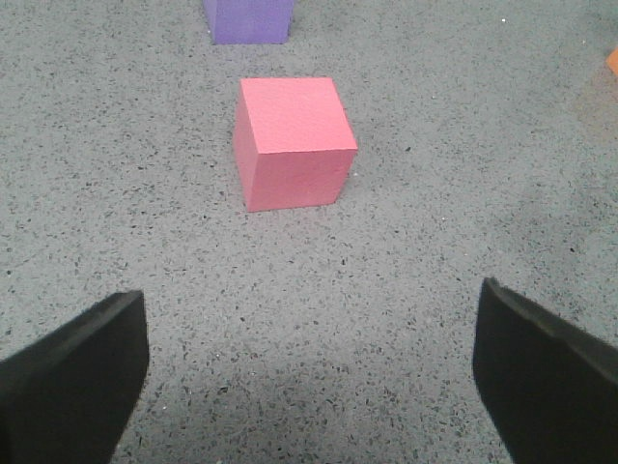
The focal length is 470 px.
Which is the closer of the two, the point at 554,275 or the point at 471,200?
the point at 554,275

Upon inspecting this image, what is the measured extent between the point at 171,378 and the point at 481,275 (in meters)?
0.20

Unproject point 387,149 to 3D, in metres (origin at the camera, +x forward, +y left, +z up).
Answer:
(0.358, -0.059, 0.046)

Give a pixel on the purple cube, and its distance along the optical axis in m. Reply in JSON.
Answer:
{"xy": [247, 20], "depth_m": 0.375}

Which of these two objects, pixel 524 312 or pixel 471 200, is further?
pixel 471 200

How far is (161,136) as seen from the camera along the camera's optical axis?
321mm

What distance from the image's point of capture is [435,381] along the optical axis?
0.26 metres

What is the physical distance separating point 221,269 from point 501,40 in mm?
373

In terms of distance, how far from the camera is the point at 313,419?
0.789 feet

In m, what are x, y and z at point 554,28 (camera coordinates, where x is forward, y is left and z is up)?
(0.507, -0.260, 0.193)

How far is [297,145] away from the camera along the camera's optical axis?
266 mm

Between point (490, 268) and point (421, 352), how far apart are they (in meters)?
0.08

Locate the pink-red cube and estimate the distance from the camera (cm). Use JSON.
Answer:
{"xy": [293, 140], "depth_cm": 26.7}

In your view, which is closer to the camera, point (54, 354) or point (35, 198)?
point (54, 354)

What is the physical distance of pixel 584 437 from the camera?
70mm

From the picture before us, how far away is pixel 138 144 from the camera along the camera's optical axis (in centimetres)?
31.3

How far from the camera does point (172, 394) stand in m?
0.23

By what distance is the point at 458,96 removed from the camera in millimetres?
410

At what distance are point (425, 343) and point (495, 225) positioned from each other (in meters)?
0.11
